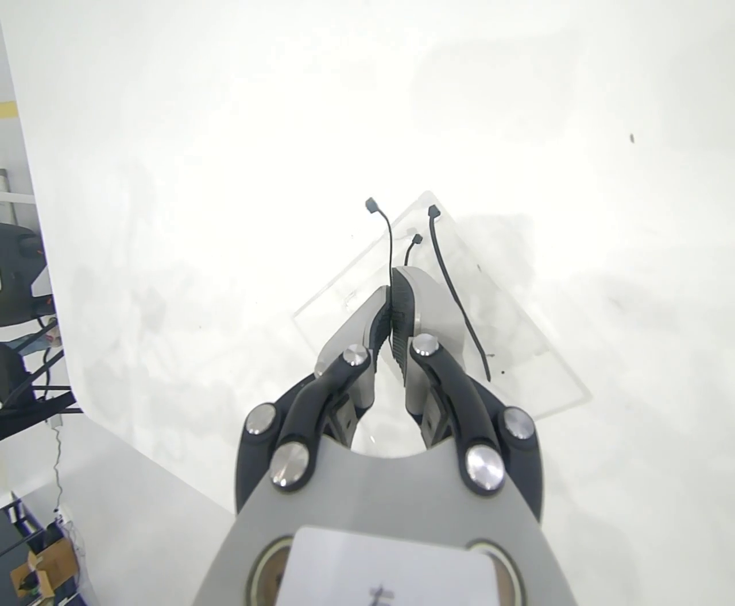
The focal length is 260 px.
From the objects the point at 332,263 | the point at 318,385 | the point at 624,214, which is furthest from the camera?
the point at 332,263

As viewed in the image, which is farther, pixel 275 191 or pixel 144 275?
pixel 144 275

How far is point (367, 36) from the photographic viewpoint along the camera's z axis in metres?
0.13

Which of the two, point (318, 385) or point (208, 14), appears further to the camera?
point (208, 14)

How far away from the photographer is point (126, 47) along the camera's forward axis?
0.686 ft

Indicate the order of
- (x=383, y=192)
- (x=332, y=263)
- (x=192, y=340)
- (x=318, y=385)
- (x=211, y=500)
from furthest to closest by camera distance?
(x=211, y=500) > (x=192, y=340) > (x=332, y=263) > (x=383, y=192) > (x=318, y=385)

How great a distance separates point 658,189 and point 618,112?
0.112ft

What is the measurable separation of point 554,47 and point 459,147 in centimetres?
4.9

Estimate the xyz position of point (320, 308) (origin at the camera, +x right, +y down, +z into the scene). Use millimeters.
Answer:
(-47, 17, 173)

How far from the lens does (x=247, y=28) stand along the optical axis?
161 mm

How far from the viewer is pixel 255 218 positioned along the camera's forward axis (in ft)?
0.60

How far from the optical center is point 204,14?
0.17 m

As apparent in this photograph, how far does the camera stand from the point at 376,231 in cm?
14.8

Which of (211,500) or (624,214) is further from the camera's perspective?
(211,500)

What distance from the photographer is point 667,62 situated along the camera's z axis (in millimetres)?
93

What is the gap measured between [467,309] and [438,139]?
8.8cm

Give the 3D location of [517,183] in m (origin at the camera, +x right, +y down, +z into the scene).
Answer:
(0.059, -0.046, 0.117)

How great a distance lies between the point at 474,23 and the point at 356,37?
0.06 m

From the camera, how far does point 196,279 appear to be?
21.9 centimetres

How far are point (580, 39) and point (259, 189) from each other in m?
0.18

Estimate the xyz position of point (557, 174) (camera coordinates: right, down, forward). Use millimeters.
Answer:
(73, -48, 111)

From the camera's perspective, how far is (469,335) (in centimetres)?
13.6

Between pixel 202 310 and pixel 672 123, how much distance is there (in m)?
0.31
